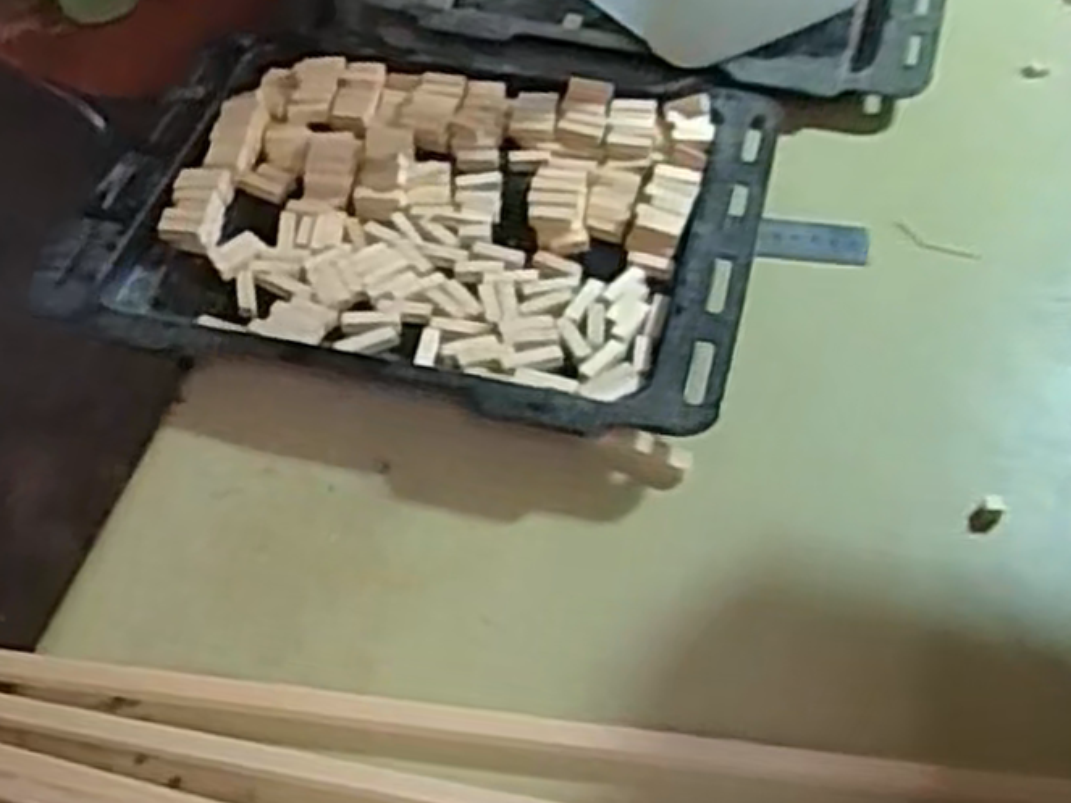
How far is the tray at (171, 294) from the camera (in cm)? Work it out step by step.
Endpoints: (47, 247), (743, 318)
True size ≈ 38.1 cm
Apparent size = √((743 - 47)² + (318 - 247)²) = 700 px
Focal length ≈ 1220 px
Depth = focal length · true size / apparent size = 1220 · 38.1 / 700 = 66.4 cm
